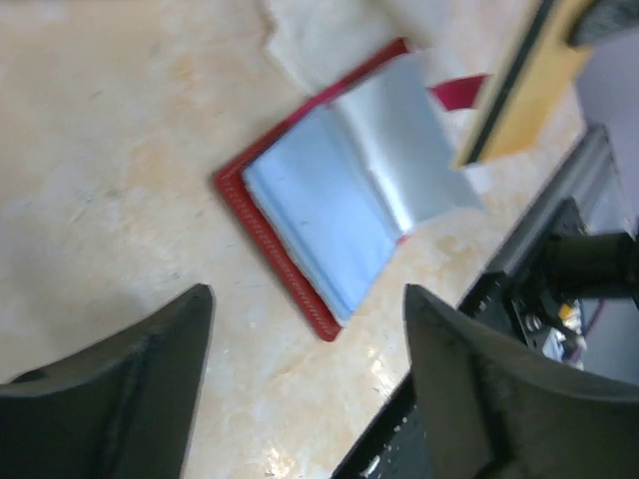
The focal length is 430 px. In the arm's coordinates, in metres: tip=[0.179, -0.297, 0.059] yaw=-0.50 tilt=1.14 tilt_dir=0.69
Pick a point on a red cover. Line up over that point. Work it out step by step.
Red cover: pixel (233, 192)
Going straight down, the gripper lands at: (227, 296)
Gap right in the image ≈ -0.003 m
Gap up in the image ≈ 0.046 m
Image right, in the arm's axes = (cos(yaw), sin(yaw)) = (cos(-0.50), sin(-0.50)) = (0.878, -0.479)
Image up, in the arm's axes = (-sin(yaw), cos(yaw)) = (0.479, 0.878)
Move = gap right × image right + gap up × image up = -0.003 × (0.878, -0.479) + 0.046 × (0.479, 0.878) = (0.019, 0.042) m
New position = tip + move = (0.179, -0.297) + (0.019, 0.042) = (0.198, -0.255) m
Length of the move = √(0.019² + 0.042²) = 0.046 m
Lined up before moving (within 0.02 m)? 0.046 ≥ 0.02, so no
